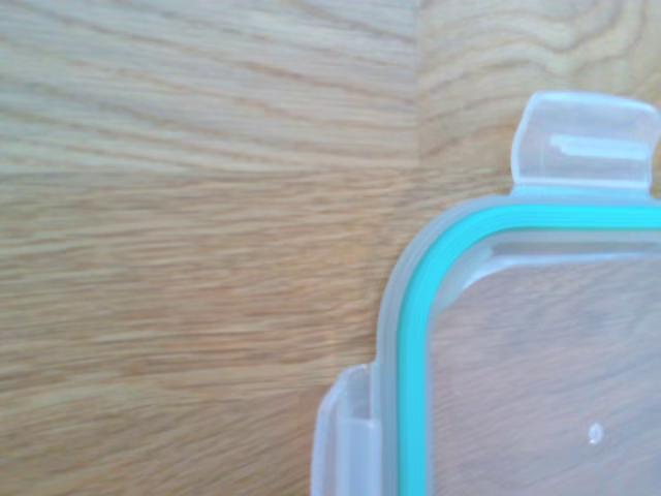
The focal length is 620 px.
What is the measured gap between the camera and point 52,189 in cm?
12.1

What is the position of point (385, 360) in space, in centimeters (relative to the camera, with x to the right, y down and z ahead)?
(1.1, 2.6, 14.9)

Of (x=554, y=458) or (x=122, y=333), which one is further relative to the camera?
(x=554, y=458)

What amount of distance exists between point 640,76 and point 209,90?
132mm

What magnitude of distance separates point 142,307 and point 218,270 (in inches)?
0.69

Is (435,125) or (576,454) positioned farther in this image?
(576,454)

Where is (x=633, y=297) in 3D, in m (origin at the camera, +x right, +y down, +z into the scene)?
(0.088, 0.014, 0.187)

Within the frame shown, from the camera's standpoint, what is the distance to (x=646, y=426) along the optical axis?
19.0 cm

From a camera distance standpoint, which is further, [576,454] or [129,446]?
[576,454]

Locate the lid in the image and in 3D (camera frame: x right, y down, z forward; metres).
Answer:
(414, 341), at (0.018, 0.021, 0.147)

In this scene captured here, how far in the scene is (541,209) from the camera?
0.163 m

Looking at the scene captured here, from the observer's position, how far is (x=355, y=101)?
148 millimetres

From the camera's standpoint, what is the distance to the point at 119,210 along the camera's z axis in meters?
0.126

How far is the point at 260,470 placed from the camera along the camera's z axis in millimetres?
139

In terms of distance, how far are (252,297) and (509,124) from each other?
0.276ft

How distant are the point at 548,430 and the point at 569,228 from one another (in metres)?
0.056

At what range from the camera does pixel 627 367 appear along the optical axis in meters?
0.187

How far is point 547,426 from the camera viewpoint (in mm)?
174
